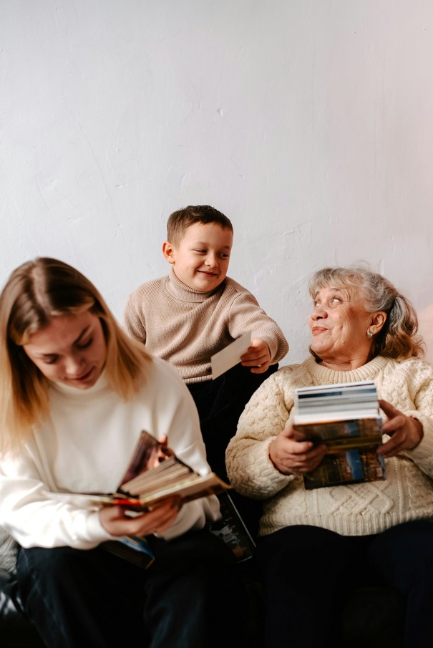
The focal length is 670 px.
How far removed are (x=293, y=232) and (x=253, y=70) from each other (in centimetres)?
63

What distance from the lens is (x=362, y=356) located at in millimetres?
1932

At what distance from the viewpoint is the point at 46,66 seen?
8.52 ft

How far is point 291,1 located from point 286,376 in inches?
59.8

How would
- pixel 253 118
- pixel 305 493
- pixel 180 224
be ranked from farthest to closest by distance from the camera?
1. pixel 253 118
2. pixel 180 224
3. pixel 305 493

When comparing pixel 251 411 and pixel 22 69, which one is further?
pixel 22 69

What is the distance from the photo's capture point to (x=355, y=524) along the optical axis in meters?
1.64

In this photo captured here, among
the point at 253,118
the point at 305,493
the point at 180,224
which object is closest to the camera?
the point at 305,493

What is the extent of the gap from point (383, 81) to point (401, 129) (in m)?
0.19

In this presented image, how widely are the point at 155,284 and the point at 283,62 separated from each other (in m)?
1.01

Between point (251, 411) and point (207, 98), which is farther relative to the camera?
point (207, 98)

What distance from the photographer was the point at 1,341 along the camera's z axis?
1431mm

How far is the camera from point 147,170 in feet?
8.59

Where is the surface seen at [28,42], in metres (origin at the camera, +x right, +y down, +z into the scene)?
(-0.73, -1.08, 2.59)

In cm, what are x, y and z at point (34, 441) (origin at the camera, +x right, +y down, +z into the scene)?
(-41, 26, 149)

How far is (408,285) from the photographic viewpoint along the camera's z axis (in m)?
2.68

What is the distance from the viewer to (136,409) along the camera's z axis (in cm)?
154

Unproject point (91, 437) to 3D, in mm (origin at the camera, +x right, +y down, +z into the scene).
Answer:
(-286, 259, 1525)

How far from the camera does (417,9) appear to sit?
2.58 m

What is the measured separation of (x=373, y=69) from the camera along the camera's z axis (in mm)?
2584

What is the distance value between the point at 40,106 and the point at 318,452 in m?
1.82

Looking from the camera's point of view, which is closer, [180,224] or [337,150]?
[180,224]

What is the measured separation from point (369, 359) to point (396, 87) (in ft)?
4.04
